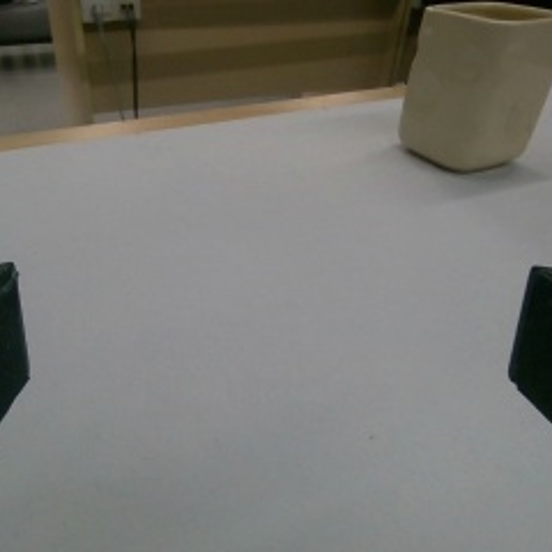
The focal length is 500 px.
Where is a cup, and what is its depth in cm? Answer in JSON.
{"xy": [484, 79], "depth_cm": 34.2}
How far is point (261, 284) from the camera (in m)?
0.268
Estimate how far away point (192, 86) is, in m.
1.667
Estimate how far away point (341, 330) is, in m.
0.239
